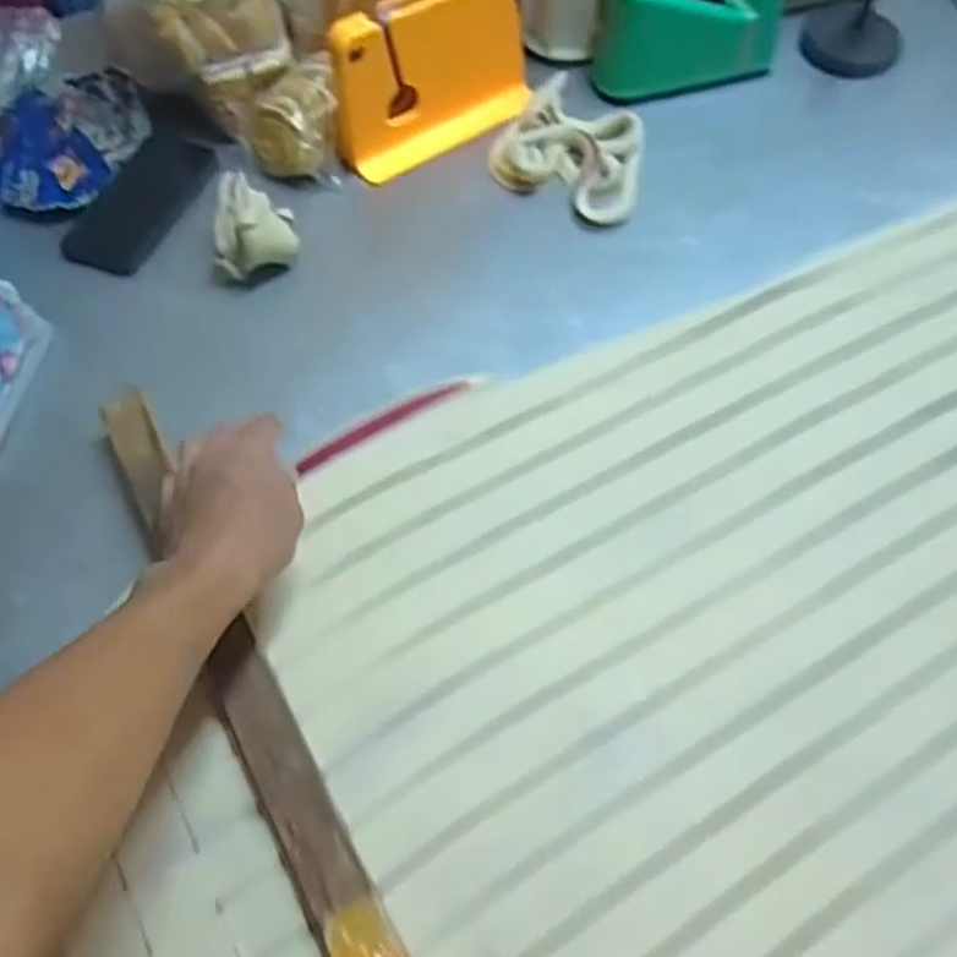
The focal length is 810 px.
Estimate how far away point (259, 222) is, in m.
0.708
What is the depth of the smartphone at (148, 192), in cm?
78.7
